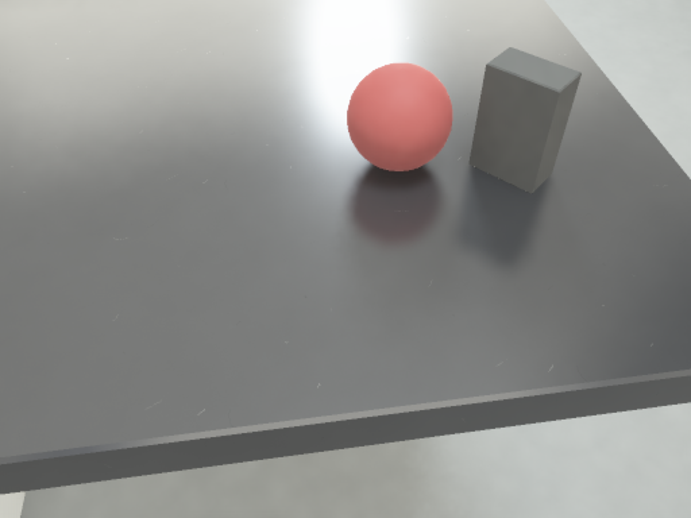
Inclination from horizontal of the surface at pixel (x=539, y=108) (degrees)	90
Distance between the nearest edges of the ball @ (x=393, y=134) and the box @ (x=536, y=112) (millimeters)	14
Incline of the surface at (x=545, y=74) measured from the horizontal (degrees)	0
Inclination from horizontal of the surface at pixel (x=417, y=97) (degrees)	38
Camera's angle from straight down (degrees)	44
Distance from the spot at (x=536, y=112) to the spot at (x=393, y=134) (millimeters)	76
